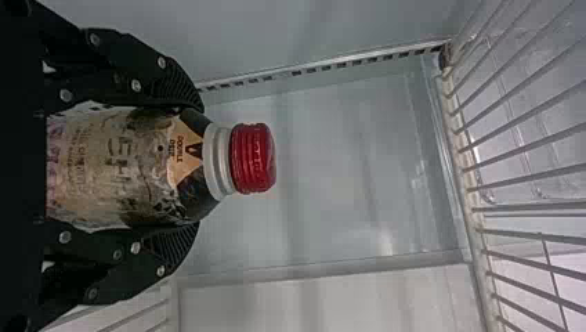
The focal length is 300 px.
For this image, determine the depth of the spot at pixel (391,104). roughly 30 centimetres
Depth order question: does the spot at pixel (107,50) come after the spot at pixel (284,143) going away from the camera? Yes or no? no
What is the distance between the camera and the spot at pixel (335,87)? roughly 31 centimetres
quick check: the red cap seen at (253,159) or the spot at pixel (299,13) closer to cam? the red cap seen at (253,159)
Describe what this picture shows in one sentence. A black robotic gripper holds a bottle on its side above an empty, pale surface, with white wire racks beside it.
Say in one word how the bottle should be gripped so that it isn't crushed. Gently
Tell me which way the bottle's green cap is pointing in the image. The cap is red; it points right.
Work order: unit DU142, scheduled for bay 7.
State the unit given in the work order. DU142
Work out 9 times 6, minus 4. 50
